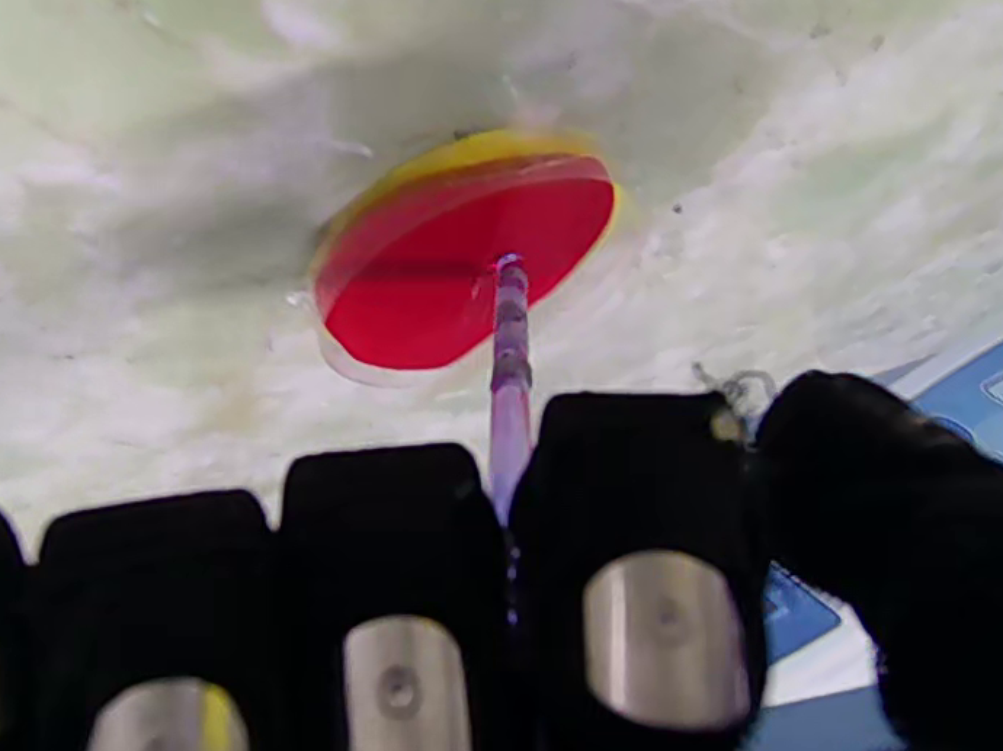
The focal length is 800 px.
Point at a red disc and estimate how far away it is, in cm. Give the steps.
Pixel: (409, 268)
Endpoints: (334, 338), (593, 158)
Apparent span = √((593 - 334)² + (338 - 158)²) = 315 px
Real span ≈ 7.5 cm
Depth = focal length × real span / apparent span = 800 × 7.5 / 315 = 19.0 cm
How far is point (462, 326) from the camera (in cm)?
22.1
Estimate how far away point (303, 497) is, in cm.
7.8
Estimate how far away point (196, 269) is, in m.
0.174
